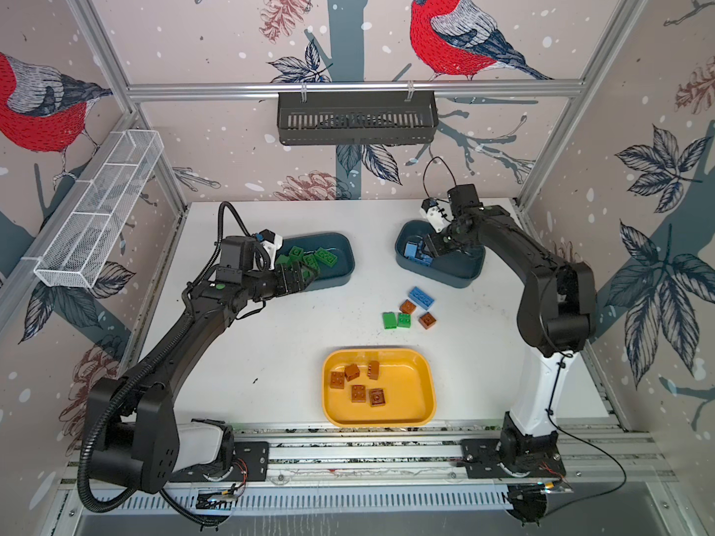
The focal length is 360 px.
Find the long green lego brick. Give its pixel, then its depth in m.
(323, 254), 1.086 m
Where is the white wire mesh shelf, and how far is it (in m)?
(96, 210), 0.800 m
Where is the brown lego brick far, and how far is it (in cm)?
(426, 320), 94.6 cm
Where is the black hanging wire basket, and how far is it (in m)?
(304, 117), 0.977 m
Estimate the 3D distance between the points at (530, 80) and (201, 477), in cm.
122.7
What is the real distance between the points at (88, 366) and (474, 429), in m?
0.89
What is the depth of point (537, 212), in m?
1.22
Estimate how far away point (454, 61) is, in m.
0.95
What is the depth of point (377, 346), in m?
0.92
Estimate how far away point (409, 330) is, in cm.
94.5
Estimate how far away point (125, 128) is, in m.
0.94
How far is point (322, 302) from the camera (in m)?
1.00
